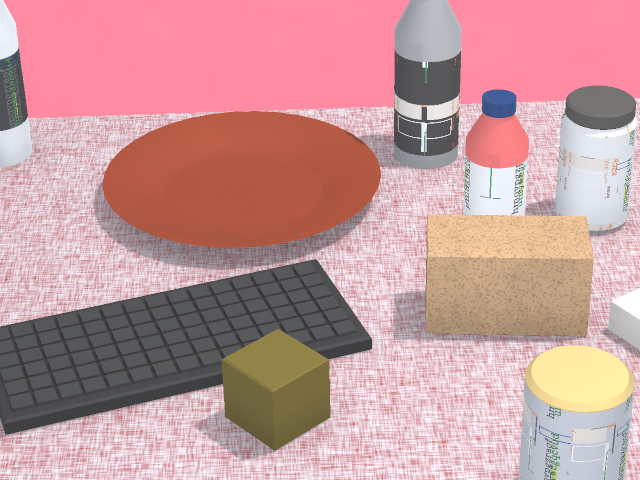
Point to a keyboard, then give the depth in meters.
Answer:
(163, 343), 1.264 meters

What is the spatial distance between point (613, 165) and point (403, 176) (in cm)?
22.6

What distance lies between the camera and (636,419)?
1.191 meters

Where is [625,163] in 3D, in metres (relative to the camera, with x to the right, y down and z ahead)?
(0.272, -0.068, 1.388)

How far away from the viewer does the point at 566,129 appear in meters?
1.384

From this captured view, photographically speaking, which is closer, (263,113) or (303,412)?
(303,412)

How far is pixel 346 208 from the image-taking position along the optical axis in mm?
1437

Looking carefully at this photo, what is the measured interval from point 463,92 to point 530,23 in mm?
107

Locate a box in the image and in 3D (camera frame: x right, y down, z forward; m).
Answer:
(508, 275), at (0.152, 0.029, 1.258)

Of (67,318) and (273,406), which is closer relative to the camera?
(273,406)

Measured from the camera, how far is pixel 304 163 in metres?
1.537

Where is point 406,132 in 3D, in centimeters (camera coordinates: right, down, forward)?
(8.4, -10.5, 151.8)

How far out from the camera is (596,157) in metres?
1.376

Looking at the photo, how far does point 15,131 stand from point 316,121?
30.0 centimetres

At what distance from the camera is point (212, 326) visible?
1.278 m

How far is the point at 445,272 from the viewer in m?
1.259

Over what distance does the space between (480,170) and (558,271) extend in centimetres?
15.3

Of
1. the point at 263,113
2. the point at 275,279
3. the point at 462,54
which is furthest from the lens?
the point at 462,54

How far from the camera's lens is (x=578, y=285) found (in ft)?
4.130
